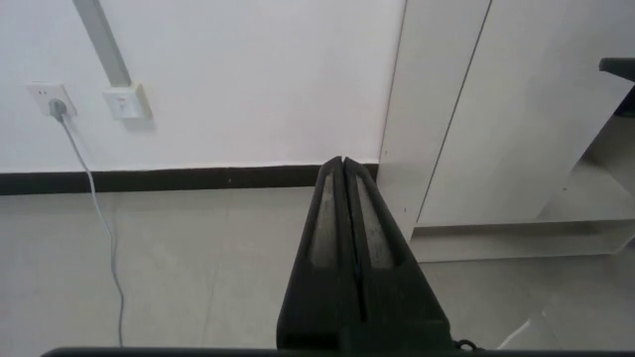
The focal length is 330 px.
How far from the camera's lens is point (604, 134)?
2.594 ft

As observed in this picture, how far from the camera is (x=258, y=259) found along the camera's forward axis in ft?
2.599

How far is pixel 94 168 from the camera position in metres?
0.850

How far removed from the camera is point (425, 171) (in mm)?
609

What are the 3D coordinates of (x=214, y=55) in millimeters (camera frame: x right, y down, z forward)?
(-217, -279, 695)

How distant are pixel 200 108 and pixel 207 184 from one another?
229 millimetres

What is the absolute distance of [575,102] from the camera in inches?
20.13

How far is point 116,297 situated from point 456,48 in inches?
32.87

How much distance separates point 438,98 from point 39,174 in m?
0.986

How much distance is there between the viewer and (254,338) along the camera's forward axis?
0.670 m

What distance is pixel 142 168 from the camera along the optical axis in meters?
0.863

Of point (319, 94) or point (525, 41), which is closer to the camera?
point (525, 41)

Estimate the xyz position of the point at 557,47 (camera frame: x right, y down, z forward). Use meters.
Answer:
(0.341, -0.192, 0.445)

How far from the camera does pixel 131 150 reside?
82.5 cm

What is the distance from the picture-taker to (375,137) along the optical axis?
86.5 centimetres

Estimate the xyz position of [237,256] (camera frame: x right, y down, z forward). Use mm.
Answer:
(-191, 180, 794)

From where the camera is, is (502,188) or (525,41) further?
(502,188)

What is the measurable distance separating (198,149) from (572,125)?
2.638ft

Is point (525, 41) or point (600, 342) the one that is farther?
point (600, 342)

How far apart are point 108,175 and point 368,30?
2.473ft

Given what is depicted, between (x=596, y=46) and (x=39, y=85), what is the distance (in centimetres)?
103.8
